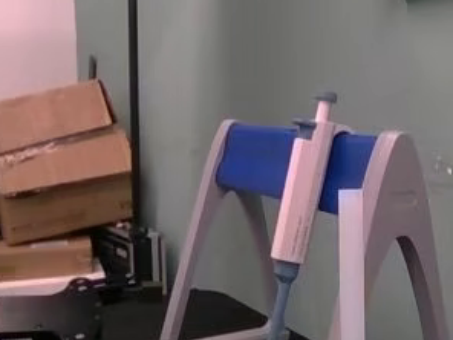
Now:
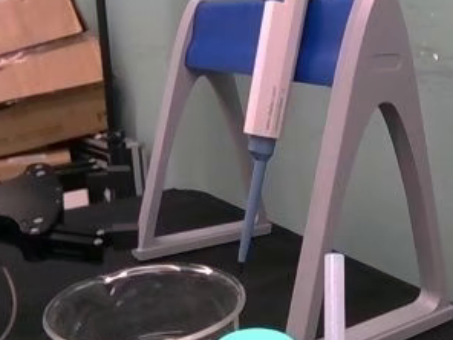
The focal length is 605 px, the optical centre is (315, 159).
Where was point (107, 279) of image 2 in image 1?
out of view
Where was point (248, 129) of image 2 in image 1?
[275, 254]
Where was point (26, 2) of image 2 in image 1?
[61, 96]
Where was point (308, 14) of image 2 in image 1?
[332, 150]
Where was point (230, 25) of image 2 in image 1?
[259, 149]
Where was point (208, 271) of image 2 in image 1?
out of view
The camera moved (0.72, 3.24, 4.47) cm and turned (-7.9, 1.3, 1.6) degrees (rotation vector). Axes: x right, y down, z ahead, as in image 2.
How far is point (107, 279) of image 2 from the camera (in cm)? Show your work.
Match in image 1: out of view, so can't triangulate
Depth by eye ≈ 32.6 cm
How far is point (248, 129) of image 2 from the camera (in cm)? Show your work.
Match in image 1: (275, 254)
Lens distortion: small
With the camera's turn undone = (275, 254) rotated by (7.9, -1.3, -1.6) degrees = (263, 171)
Shift in y = 171 - 129 = 42 px
Pixels from centre = 171 - 159 = 12 px
Depth = (focal length · move down - pixels from centre · move ahead) / shift = (605 · 3.24 - 12 · 4.47) / 42 = (1960.2 - 53.64) / 42 = 1906.56 / 42 = 45.4 cm
